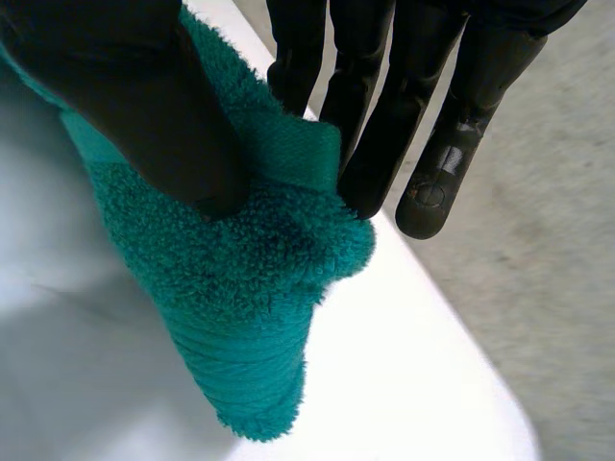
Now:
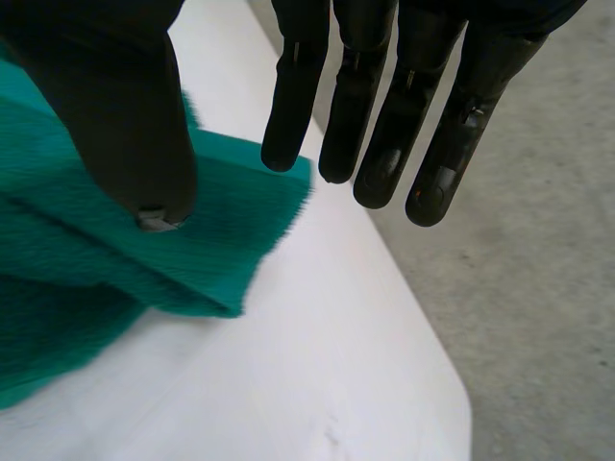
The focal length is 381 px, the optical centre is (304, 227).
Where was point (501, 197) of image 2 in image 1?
[536, 187]
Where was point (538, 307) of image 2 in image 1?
[598, 308]
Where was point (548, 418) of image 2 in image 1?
out of view
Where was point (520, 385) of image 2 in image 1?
[590, 404]
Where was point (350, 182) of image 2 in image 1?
hidden
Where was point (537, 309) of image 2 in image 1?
[597, 311]
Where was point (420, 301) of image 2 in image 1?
[459, 313]
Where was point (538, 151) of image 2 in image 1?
[572, 132]
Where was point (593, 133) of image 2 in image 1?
out of view
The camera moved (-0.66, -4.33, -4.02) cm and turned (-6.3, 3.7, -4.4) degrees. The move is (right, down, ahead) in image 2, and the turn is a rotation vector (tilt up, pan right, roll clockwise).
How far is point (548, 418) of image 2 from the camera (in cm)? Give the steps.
Same point in image 1: out of view, so can't triangulate
Estimated depth ≈ 61.9 cm
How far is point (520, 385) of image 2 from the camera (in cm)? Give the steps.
Same point in image 1: (590, 404)
Lens distortion: small
Corrected for the turn = (590, 404) rotated by (6.3, -3.7, 4.4) degrees = (530, 368)
Parallax in y = 368 − 385 = -17 px
Pixels from centre = 368 − 227 = 141 px
Depth = (focal length × move down − pixels from centre × move ahead) / parallax = (381 × (-4.33) − 141 × (-4.02)) / (-17) = (-1649.73 − (-566.82)) / (-17) = -1082.91 / (-17) = 63.7 cm
